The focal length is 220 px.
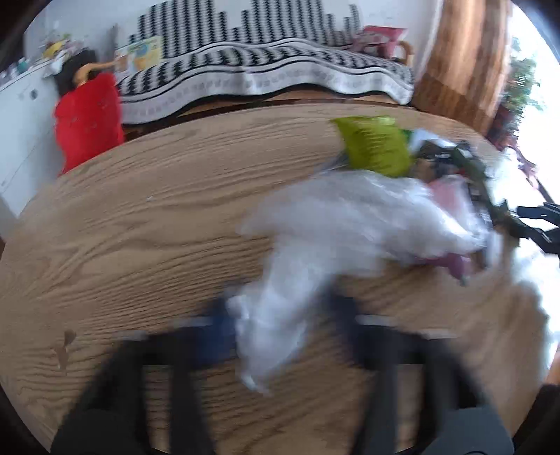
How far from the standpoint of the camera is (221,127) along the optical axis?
258mm

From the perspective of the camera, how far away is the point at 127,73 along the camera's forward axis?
732 millimetres

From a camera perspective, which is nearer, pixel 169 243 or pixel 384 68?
pixel 169 243

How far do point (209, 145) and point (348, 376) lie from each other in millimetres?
257

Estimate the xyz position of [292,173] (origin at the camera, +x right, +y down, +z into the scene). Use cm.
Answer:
(1.1, -5.1, 19.9)

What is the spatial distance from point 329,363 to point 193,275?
10.2 cm

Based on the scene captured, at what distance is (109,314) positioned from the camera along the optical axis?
109 mm

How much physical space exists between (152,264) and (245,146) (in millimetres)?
158

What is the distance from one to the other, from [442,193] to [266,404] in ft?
0.577

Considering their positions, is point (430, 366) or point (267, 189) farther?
point (267, 189)

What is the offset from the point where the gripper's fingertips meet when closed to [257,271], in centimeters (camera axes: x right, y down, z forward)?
(-1.5, -0.6, 0.8)

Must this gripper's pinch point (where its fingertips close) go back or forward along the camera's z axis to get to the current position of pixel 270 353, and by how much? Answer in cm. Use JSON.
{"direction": "back", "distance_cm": 3.1}

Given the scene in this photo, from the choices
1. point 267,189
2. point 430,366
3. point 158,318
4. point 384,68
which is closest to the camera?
point 430,366

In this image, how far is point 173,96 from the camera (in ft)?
2.060

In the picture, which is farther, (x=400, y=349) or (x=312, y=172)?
(x=312, y=172)

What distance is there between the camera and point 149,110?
626 millimetres

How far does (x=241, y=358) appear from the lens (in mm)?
102

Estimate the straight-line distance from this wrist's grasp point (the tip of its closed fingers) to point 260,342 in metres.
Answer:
0.041

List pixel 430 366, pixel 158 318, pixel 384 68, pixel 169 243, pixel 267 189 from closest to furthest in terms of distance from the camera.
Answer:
pixel 430 366 → pixel 158 318 → pixel 169 243 → pixel 267 189 → pixel 384 68

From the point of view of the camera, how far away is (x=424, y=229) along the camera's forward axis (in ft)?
0.337

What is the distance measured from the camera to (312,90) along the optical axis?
0.772m

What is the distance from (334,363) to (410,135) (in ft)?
0.788

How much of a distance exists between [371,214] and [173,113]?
2.818 feet

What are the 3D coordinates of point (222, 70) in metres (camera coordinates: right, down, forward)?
(-0.219, -0.585, 0.623)

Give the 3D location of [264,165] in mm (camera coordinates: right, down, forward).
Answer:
(-17, -62, 207)

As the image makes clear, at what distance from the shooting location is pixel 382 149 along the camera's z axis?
0.153 m

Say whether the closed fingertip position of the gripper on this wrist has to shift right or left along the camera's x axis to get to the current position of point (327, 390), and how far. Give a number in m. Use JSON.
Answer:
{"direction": "right", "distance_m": 0.026}
